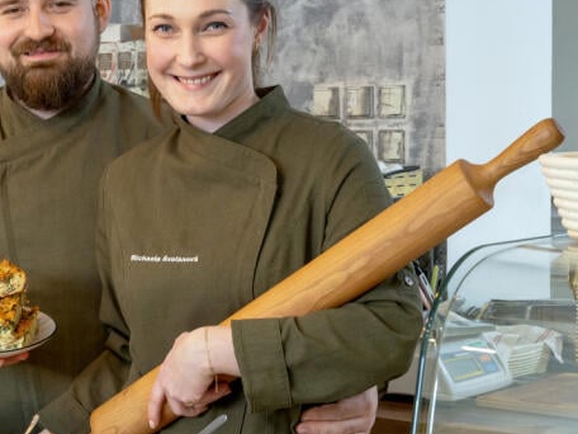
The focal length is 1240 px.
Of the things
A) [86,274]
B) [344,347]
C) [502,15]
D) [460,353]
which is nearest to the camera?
[460,353]

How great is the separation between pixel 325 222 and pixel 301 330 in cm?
26

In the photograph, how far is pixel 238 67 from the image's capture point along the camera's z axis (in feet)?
6.95

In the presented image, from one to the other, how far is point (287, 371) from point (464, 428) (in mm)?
694

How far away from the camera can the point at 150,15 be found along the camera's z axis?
2.12 metres

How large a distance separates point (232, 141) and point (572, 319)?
3.31 feet

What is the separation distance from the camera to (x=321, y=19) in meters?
5.69

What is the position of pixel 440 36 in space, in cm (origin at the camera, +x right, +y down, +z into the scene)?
(65, -77, 536)

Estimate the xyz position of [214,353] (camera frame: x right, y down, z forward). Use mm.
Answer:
(-115, 212, 1924)

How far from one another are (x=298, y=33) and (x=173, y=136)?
11.8 feet

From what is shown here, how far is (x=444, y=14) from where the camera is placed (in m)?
5.34

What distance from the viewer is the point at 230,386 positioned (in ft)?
6.80

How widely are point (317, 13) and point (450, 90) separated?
756 millimetres

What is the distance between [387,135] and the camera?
5567 mm

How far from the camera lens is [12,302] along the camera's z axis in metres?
2.10

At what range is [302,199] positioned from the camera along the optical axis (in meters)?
2.11

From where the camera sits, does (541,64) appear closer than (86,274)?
No

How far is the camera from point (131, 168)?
2270mm

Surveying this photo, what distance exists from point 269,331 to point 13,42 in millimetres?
901

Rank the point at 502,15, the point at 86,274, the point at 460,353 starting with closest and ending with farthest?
the point at 460,353
the point at 86,274
the point at 502,15

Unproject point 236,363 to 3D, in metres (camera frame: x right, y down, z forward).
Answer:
(-0.08, 0.23, 1.94)

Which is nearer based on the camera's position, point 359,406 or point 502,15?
point 359,406

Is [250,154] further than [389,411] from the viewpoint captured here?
No
